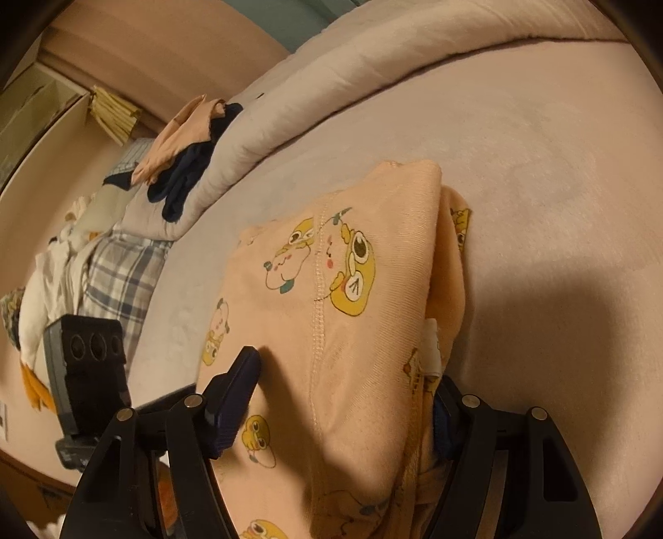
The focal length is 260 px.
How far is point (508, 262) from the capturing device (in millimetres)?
87

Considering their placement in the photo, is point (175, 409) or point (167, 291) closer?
point (175, 409)

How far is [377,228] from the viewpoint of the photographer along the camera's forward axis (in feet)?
0.298

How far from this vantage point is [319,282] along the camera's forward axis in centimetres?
11.0

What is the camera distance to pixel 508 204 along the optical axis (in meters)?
0.094

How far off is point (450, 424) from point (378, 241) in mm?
67

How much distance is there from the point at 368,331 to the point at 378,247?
29 millimetres

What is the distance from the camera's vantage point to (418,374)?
7.7cm

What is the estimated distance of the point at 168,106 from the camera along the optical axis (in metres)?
0.884

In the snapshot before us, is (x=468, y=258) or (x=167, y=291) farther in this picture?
(x=167, y=291)

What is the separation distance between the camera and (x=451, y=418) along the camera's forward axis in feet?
0.214

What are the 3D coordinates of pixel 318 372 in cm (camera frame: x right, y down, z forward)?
(-0.4, 3.4, 9.3)

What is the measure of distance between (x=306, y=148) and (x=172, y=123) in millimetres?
384

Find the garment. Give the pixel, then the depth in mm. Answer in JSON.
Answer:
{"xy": [373, 290], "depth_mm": 86}

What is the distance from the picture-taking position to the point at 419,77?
0.195 metres

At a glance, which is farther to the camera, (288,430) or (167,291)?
(167,291)

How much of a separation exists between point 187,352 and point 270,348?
22.5 centimetres

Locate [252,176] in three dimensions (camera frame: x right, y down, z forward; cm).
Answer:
(-13.2, -18.5, 39.6)
